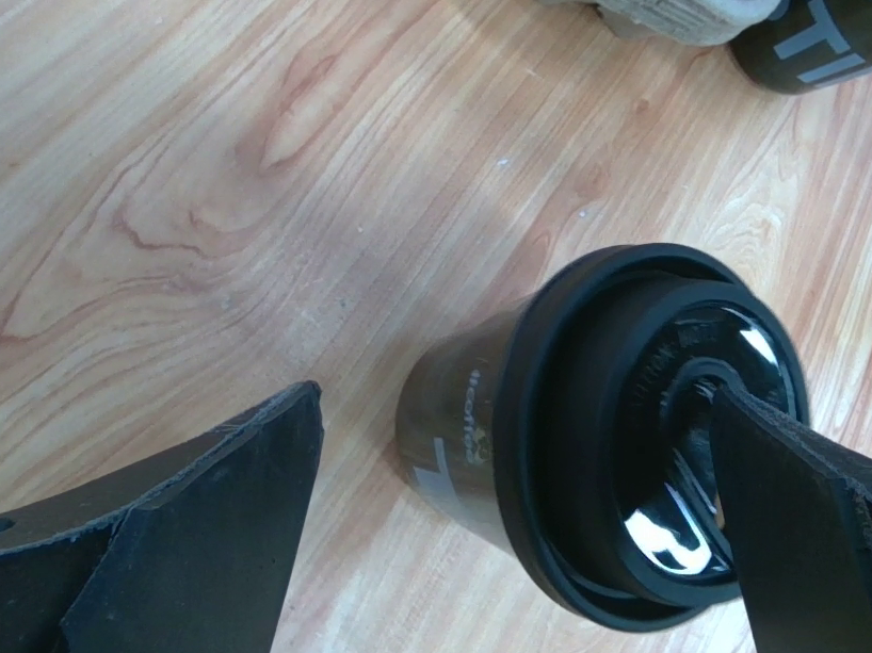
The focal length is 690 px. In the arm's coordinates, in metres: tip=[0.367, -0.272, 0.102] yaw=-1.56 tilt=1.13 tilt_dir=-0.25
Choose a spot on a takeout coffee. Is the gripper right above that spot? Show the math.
Takeout coffee: pixel (595, 441)
Going straight down, the gripper lands at: (514, 407)
Error right in the image ~ 0.009 m
Error up in the image ~ -0.007 m
Image right, in the arm's axes = (cos(yaw), sin(yaw)) = (cos(-1.56), sin(-1.56)) = (0.011, -1.000)
Image up, in the arm's axes = (-sin(yaw), cos(yaw)) = (1.000, 0.011)
Move = error right * image right + error up * image up = 0.009 * (0.011, -1.000) + (-0.007) * (1.000, 0.011) = (-0.007, -0.009) m
Target = tip + move = (0.367, -0.272) + (-0.007, -0.009) = (0.360, -0.281) m
Distance to move = sqrt((-0.007)**2 + (-0.009)**2) = 0.011 m
Lined up (within 0.02 m)? 0.011 < 0.02, so yes
